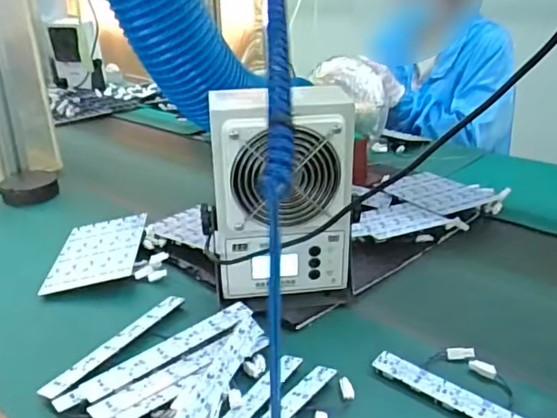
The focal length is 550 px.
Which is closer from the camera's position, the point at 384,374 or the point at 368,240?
the point at 384,374

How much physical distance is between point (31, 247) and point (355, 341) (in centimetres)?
60.8

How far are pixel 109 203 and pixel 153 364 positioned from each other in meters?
0.561

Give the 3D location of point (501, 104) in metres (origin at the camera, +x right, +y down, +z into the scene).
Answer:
(0.564, -0.264, 1.382)

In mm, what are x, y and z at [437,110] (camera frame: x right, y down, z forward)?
(406, -253, 1400)

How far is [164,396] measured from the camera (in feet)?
1.655

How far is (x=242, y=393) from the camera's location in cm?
53.1

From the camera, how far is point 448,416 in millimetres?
497

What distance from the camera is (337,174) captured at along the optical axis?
59.1cm

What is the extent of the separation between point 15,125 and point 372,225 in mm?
706

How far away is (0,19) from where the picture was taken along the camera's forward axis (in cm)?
108.6

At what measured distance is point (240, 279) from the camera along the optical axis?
0.644m

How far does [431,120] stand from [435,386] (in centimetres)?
97.3

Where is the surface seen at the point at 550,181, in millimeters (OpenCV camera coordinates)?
(562, -57, 1129)

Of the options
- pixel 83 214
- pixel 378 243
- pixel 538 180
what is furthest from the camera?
pixel 538 180

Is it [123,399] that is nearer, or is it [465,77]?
[123,399]

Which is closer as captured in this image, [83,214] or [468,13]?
[83,214]

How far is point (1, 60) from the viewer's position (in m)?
0.999

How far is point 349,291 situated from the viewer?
0.668m

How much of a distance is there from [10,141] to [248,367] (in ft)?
2.461

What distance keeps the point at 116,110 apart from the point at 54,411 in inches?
53.75

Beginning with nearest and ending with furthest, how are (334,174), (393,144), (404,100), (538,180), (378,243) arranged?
(334,174) < (378,243) < (538,180) < (393,144) < (404,100)

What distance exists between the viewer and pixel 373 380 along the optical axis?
54.5 cm
